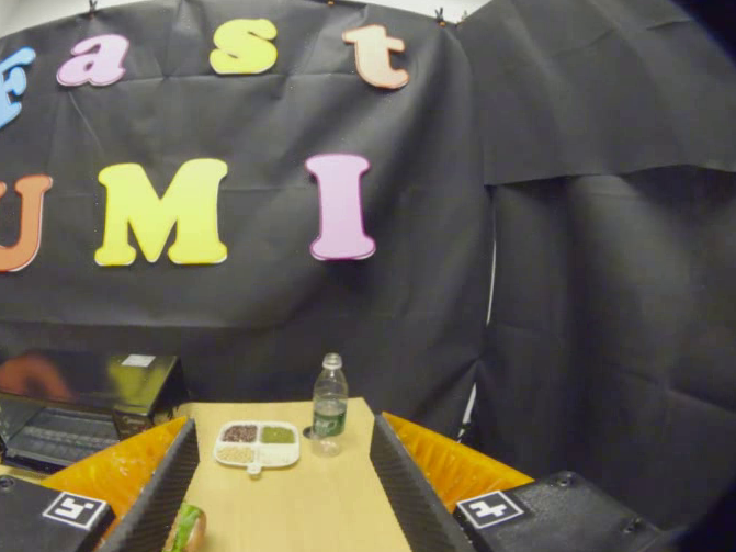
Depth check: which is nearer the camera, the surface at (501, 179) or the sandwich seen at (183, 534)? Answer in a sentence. Looking at the surface at (501, 179) and the sandwich seen at (183, 534), the camera sits closer to the sandwich seen at (183, 534).
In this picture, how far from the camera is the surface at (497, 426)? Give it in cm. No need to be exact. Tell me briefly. Measured from the camera, the surface at (497, 426) is 94cm away.
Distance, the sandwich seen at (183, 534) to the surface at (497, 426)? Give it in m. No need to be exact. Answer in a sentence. A string stretched from the sandwich seen at (183, 534) to the surface at (497, 426) would measure 0.93m.
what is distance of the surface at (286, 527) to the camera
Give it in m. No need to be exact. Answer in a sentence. The estimated depth of the surface at (286, 527) from the camera is 0.37m.
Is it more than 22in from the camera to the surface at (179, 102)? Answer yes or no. yes
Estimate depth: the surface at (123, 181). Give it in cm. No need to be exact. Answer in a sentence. In this image, the depth of the surface at (123, 181) is roughly 68cm.
